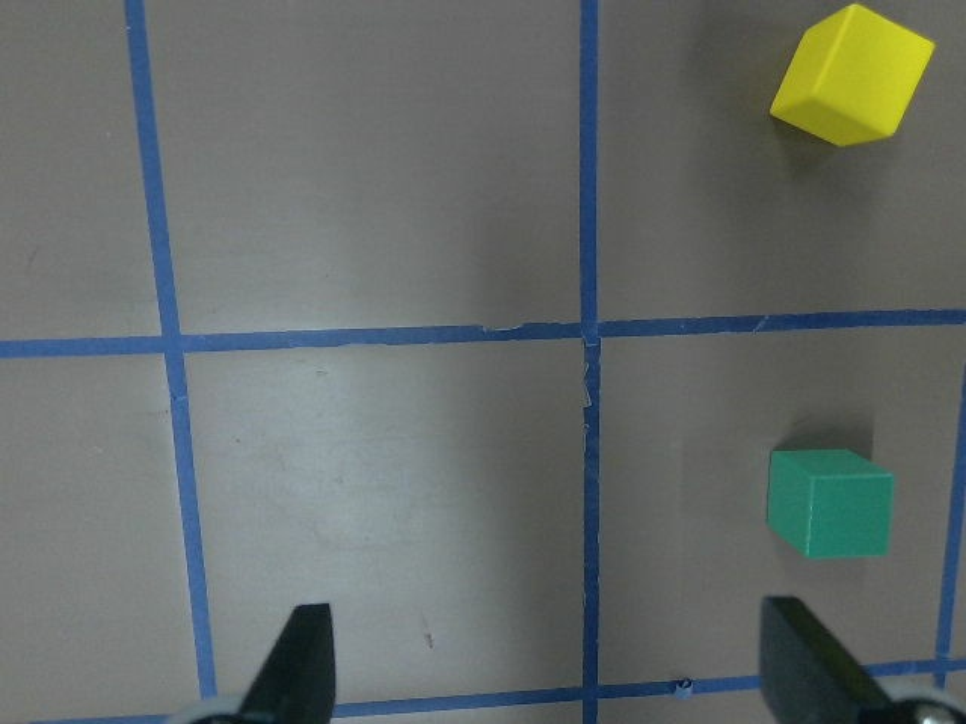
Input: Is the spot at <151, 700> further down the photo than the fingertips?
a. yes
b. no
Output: a. yes
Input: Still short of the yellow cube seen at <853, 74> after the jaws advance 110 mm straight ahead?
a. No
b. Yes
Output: b. Yes
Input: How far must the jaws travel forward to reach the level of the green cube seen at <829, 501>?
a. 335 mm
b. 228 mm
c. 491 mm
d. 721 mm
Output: b. 228 mm
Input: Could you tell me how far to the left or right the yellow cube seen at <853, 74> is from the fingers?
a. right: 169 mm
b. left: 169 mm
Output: a. right: 169 mm
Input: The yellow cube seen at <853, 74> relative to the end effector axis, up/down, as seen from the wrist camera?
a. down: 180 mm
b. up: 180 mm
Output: b. up: 180 mm
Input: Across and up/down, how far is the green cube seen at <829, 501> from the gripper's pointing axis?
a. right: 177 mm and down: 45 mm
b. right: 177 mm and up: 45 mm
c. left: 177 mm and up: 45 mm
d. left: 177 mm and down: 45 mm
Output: a. right: 177 mm and down: 45 mm
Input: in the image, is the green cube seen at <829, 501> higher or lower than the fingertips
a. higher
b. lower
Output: a. higher
